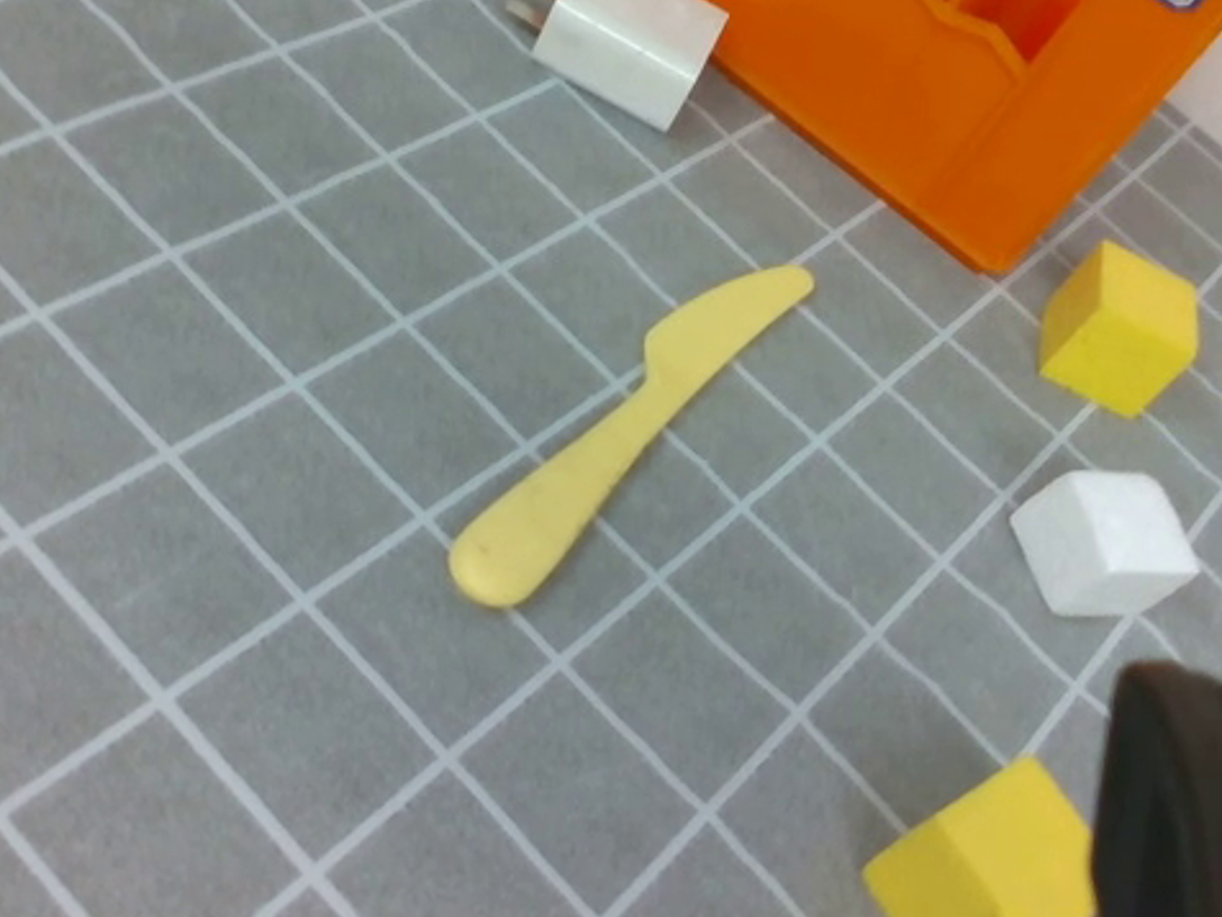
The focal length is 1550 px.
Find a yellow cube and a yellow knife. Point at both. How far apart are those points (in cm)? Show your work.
Yellow cube: at (1123, 324), depth ≈ 46.6 cm
Yellow knife: at (530, 530), depth ≈ 36.6 cm
Gap in the image plane ≈ 18.0 cm
Depth gap = 46.6 − 36.6 = 10.0 cm
Distance = √(gap in the image plane² + depth gap²) = √(18.0² + 10.0²) = 20.6 cm
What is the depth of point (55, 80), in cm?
40.7
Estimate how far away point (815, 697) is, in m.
0.38
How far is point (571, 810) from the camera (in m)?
0.34
